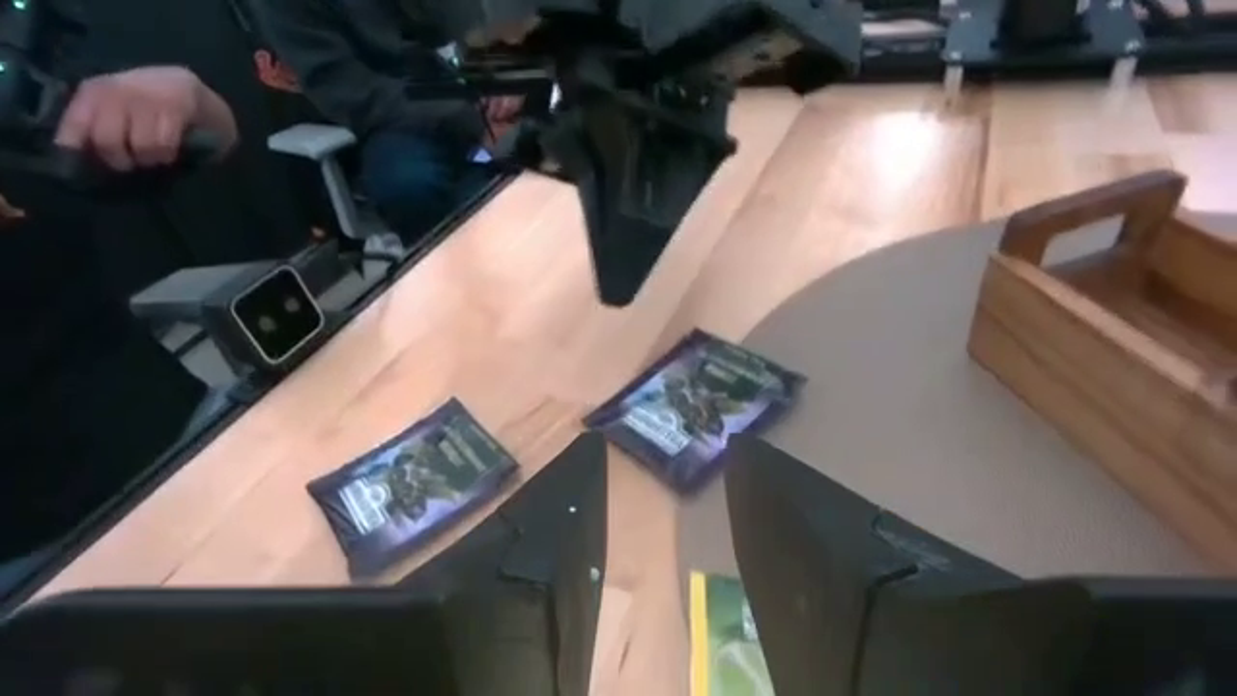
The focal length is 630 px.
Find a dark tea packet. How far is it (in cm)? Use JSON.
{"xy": [393, 499], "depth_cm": 25.8}
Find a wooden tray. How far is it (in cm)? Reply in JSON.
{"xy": [1102, 329], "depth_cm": 19.2}
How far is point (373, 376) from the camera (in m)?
0.338
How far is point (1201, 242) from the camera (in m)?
0.225
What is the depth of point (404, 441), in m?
0.287
